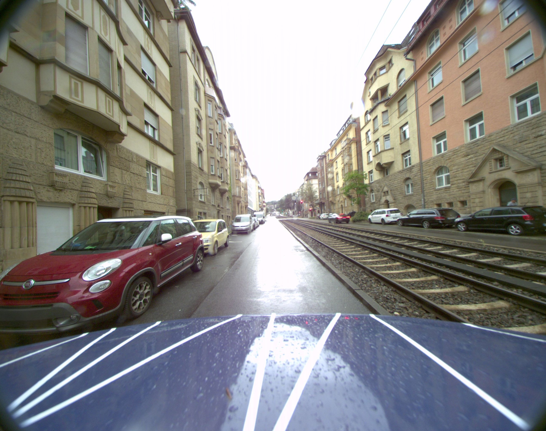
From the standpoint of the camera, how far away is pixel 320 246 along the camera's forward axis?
9.78m

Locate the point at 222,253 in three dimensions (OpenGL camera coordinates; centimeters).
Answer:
(-247, -172, -927)

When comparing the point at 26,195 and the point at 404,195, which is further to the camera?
the point at 404,195

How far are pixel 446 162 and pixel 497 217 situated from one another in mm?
9993

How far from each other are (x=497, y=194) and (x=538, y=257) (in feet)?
42.0

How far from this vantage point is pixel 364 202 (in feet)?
120

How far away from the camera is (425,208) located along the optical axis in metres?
20.3

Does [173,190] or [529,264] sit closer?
[529,264]

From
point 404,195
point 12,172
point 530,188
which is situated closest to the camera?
point 12,172

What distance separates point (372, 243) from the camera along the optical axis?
1015 cm

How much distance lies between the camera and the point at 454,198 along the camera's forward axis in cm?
1712

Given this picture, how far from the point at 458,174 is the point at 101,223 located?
1004 inches

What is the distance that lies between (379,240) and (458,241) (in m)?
3.41

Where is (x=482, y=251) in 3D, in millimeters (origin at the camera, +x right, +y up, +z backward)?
(7443, -1207, -6839)

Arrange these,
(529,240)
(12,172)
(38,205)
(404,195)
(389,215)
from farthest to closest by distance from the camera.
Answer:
(404,195) > (389,215) > (529,240) > (38,205) > (12,172)

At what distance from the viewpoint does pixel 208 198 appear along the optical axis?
20.3 m

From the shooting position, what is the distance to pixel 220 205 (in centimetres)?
2475

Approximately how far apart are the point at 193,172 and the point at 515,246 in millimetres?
19710

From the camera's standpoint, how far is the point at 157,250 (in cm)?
366

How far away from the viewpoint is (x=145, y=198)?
10293mm

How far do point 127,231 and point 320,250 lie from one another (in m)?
7.23

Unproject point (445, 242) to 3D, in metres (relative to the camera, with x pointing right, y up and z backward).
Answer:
(7.62, -1.09, -8.54)

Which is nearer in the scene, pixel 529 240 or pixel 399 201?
pixel 529 240
